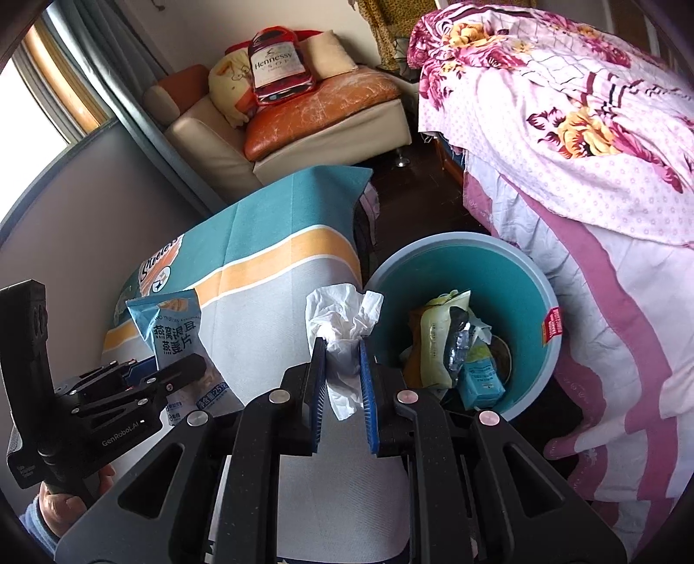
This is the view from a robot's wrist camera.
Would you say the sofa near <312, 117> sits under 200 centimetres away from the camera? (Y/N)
Y

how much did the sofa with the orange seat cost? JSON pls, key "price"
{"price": "can't tell from the photo"}

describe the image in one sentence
A gripper holds a crumpled white tissue next to a teal bin with some packaging in it, with floral bedding on the right, a sofa at the back and a second gripper holding a snack-style packet on the left.

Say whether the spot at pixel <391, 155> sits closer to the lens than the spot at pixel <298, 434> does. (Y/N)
N

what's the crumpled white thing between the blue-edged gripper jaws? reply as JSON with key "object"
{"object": "tissue"}

